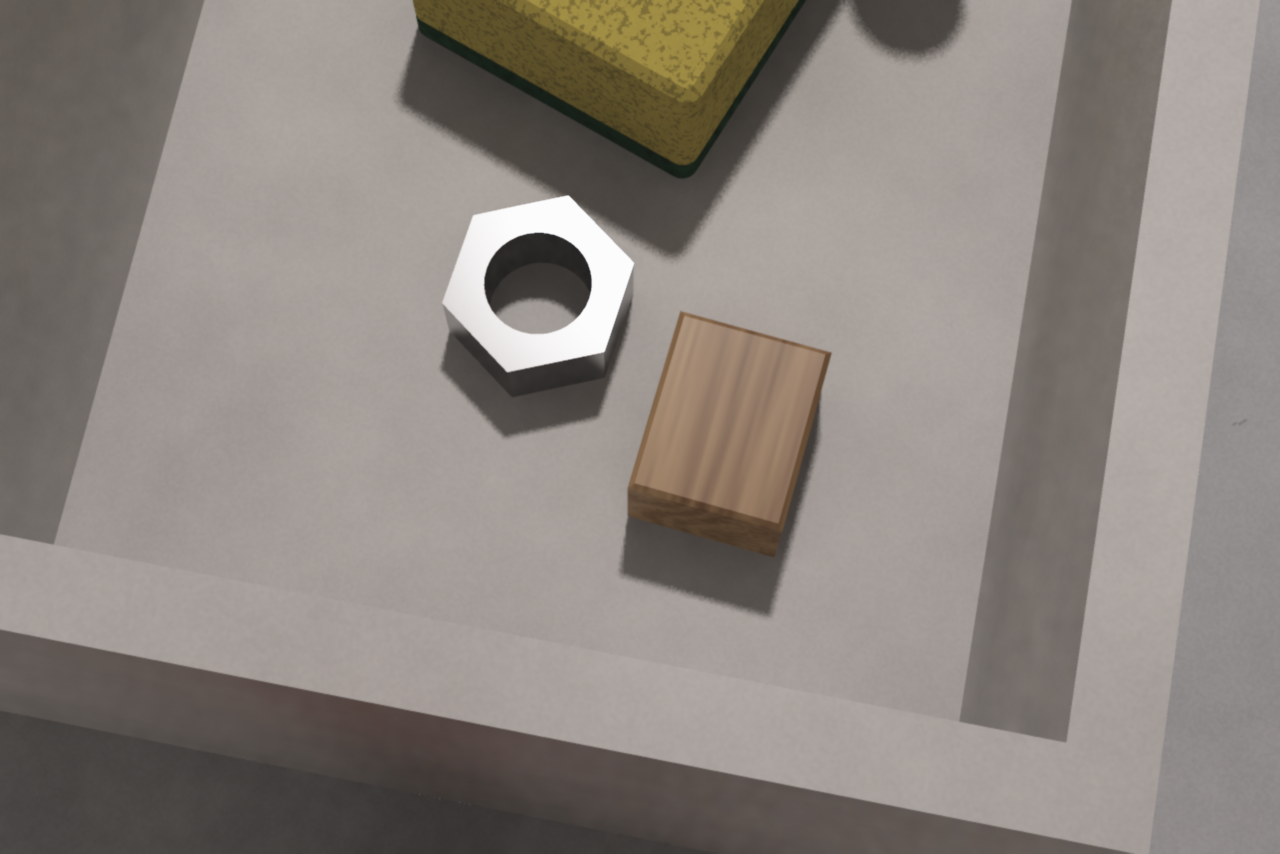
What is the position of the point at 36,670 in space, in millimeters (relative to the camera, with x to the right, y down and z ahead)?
(-92, 37, 330)

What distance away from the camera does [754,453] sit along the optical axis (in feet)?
1.293

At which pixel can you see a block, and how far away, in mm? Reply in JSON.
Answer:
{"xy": [726, 434], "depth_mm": 395}

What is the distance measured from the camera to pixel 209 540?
414mm

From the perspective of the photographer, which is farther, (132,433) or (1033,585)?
(132,433)

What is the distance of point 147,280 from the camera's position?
0.428 meters

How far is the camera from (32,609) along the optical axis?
0.291m

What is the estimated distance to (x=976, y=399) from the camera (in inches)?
16.62

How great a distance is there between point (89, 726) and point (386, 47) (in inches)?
5.81

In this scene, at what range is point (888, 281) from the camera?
0.429m

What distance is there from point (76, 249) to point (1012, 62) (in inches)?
7.46

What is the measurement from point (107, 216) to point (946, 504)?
0.553 feet

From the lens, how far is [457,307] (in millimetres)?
409

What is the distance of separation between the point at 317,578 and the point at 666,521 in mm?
67

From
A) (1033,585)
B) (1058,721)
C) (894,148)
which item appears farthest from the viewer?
(894,148)

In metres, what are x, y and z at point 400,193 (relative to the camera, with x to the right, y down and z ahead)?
(-0.048, -0.047, 0.433)

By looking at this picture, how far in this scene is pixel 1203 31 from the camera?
315 mm
